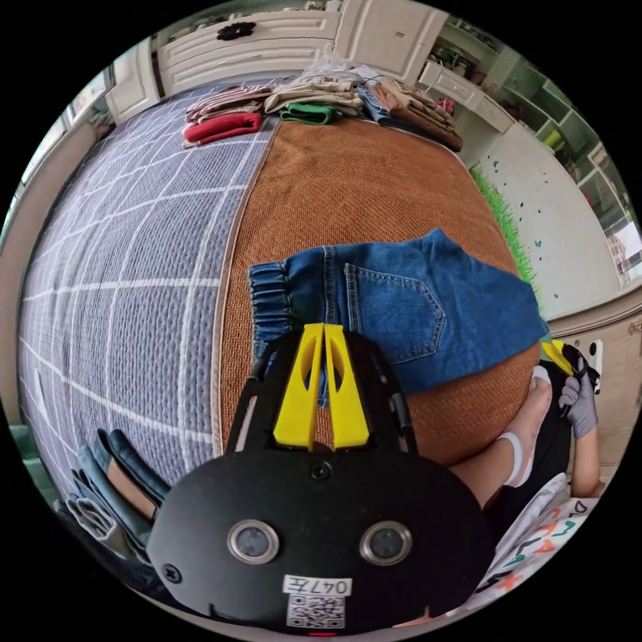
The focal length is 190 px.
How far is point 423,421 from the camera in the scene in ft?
0.794

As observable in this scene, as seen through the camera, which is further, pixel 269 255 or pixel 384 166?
pixel 384 166

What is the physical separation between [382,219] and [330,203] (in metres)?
0.106

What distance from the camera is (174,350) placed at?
221mm

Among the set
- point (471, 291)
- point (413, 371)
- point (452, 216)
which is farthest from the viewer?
point (452, 216)

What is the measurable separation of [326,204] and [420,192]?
265 mm

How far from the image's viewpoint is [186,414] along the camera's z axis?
20.2 centimetres

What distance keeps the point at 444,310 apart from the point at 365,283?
0.459 feet

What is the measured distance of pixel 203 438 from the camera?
0.650 ft

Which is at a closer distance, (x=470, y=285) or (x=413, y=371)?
(x=413, y=371)

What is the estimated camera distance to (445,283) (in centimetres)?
28.5

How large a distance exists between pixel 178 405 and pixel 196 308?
143mm

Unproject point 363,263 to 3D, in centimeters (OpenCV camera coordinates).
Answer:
(6.1, -9.3, 27.1)

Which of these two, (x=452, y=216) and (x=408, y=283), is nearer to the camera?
(x=408, y=283)

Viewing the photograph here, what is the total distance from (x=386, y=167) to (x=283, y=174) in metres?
0.277

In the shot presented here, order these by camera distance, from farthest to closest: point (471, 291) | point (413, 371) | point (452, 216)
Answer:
1. point (452, 216)
2. point (471, 291)
3. point (413, 371)

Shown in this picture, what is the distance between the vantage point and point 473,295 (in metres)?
0.294

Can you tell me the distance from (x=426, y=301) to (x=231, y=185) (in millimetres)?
441

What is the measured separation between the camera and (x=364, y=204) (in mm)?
327

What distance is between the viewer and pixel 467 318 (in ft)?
0.910

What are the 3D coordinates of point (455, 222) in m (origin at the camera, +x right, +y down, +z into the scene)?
(0.333, -0.257, 0.357)

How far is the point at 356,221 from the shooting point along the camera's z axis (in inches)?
12.41

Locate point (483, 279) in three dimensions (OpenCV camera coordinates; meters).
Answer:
(0.348, -0.100, 0.311)
